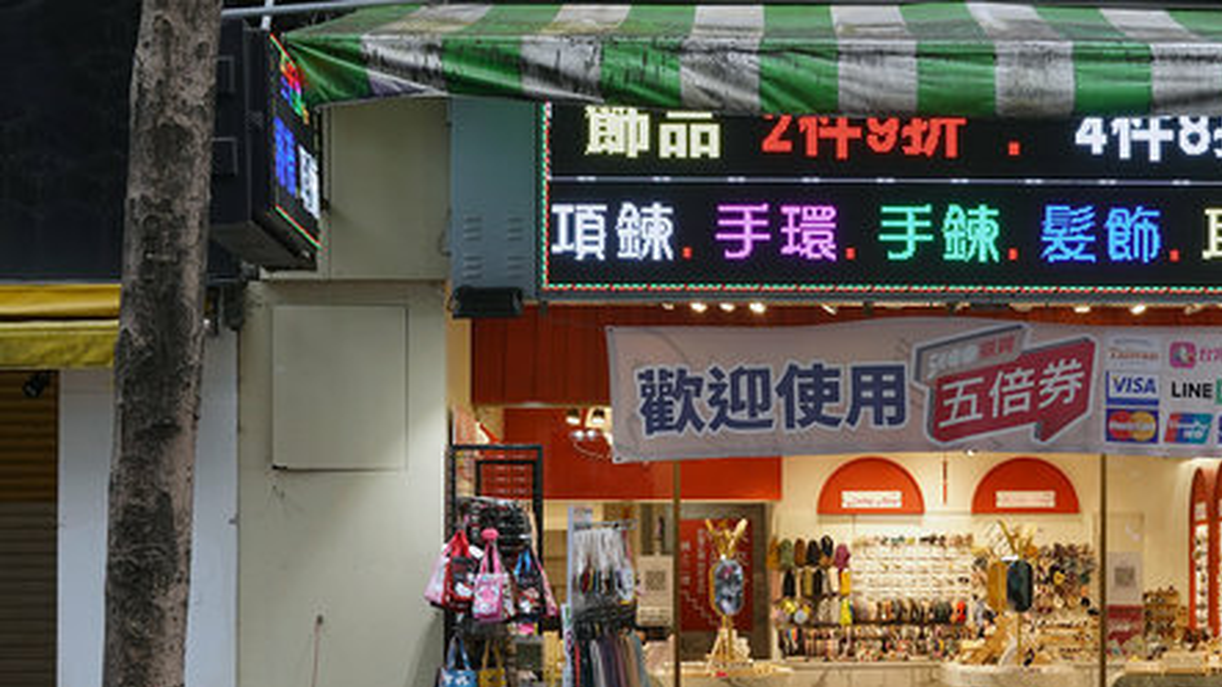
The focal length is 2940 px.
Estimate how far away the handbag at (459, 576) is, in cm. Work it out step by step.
Edges: (465, 531), (447, 610)
True size ≈ 33.7 cm
Size in pixels = sqrt((465 - 447)^2 + (610 - 531)^2) = 81 px
Depth = focal length * true size / size in pixels = 2940 * 33.7 / 81 = 1223.2 cm
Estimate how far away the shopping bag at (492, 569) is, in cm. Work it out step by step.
Edges: (491, 528), (491, 623)
True size ≈ 40.0 cm
Size in pixels = 623 - 528 = 95 px
Depth = focal length * true size / size in pixels = 2940 * 40.0 / 95 = 1237.9 cm
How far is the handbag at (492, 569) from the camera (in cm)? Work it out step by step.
Edges: (491, 528), (491, 623)
True size ≈ 40.0 cm
Size in pixels = 623 - 528 = 95 px
Depth = focal length * true size / size in pixels = 2940 * 40.0 / 95 = 1237.9 cm
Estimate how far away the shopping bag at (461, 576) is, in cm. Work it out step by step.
Edges: (465, 531), (447, 610)
True size ≈ 33.7 cm
Size in pixels = sqrt((465 - 447)^2 + (610 - 531)^2) = 81 px
Depth = focal length * true size / size in pixels = 2940 * 33.7 / 81 = 1223.2 cm
